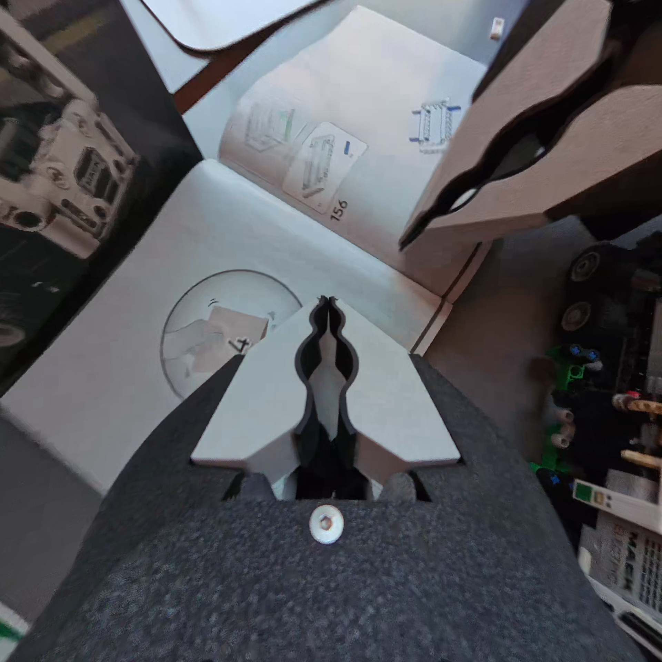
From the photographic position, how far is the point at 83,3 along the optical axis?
0.339ft

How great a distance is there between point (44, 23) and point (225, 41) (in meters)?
0.16

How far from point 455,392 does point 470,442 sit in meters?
0.02

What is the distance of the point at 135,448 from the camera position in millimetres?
148

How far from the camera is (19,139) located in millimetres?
107

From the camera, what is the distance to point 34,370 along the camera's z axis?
155 mm

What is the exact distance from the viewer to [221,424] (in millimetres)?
72

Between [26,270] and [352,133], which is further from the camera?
[352,133]

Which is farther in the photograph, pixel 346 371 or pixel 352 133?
pixel 352 133

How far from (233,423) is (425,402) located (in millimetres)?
53

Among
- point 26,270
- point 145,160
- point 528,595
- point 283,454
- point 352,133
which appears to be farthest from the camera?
point 352,133

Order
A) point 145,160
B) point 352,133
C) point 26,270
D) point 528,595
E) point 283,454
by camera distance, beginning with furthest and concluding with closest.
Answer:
point 352,133 > point 145,160 > point 26,270 > point 283,454 > point 528,595

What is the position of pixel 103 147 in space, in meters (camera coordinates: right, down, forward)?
(-0.109, -0.088, 0.133)

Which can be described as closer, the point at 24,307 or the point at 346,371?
the point at 346,371

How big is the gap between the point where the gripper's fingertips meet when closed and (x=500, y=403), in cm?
11.2

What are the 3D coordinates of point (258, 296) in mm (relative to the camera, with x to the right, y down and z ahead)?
(-42, -20, 160)

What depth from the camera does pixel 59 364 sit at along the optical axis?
155 mm

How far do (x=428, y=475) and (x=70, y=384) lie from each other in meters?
0.19

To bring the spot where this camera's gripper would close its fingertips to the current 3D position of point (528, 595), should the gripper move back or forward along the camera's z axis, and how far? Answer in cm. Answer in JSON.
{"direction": "back", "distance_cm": 11.1}

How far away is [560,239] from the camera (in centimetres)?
18.3

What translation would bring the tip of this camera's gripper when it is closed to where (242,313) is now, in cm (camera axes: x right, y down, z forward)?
(-5.1, 0.4, 0.7)

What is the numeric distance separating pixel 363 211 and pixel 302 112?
8.0 centimetres

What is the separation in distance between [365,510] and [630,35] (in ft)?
0.55

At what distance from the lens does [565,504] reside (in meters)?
0.12

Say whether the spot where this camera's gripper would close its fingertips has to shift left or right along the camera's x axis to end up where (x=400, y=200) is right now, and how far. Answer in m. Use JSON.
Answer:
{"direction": "right", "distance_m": 0.043}

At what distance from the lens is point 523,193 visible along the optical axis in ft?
0.35

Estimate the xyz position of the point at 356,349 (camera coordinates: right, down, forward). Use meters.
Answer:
(0.009, 0.007, 0.100)
